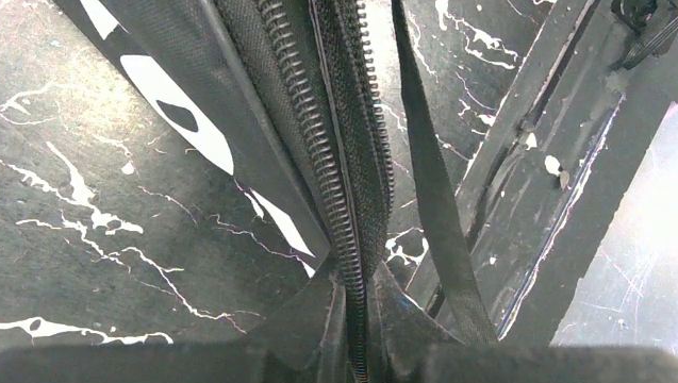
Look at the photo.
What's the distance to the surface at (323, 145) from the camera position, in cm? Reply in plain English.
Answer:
That's 9.6 centimetres.
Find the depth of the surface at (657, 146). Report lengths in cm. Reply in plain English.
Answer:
39.5 centimetres from the camera.
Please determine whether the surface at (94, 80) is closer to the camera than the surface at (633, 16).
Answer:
yes
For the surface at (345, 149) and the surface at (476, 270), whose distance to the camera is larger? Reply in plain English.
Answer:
The surface at (476, 270) is the more distant one.
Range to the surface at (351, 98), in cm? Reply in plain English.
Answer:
About 9.3 centimetres.
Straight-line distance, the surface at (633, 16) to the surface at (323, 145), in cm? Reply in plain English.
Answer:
Around 38.3 centimetres.
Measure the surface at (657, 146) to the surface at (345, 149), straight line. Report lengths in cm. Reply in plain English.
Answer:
About 41.2 centimetres.
